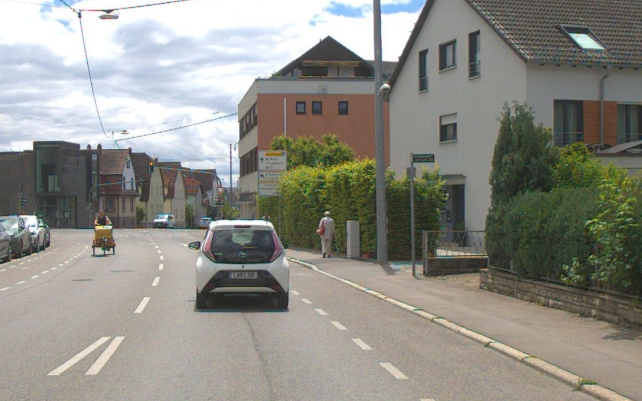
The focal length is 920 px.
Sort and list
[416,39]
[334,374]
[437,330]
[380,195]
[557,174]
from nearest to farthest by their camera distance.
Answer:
[334,374], [437,330], [557,174], [380,195], [416,39]

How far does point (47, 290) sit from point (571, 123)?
21.0 m

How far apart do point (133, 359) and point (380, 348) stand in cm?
290

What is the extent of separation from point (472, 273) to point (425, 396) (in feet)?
50.8

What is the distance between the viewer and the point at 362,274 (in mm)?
24526

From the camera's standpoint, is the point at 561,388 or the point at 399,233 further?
the point at 399,233

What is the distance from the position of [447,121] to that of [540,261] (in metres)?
23.4

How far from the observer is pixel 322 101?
64.8 metres

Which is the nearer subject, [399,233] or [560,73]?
[399,233]

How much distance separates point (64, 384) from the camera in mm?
8489

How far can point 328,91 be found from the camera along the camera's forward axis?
64843mm

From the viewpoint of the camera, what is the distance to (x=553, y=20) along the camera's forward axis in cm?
3605

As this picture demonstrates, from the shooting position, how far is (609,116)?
3333 centimetres

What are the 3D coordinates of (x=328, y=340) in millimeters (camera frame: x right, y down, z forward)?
(92, 1686, 11588)

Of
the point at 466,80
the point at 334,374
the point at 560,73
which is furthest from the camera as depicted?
the point at 466,80

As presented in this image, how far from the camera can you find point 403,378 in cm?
885

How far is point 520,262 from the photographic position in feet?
54.3

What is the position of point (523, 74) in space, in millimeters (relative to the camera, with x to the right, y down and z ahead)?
(7185, -4277, 33050)

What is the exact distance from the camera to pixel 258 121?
63980 mm

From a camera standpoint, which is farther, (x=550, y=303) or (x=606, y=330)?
(x=550, y=303)

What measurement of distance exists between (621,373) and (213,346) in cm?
475

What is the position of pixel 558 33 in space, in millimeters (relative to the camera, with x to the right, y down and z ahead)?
(8900, -5988, 34999)

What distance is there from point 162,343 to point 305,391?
3.49m
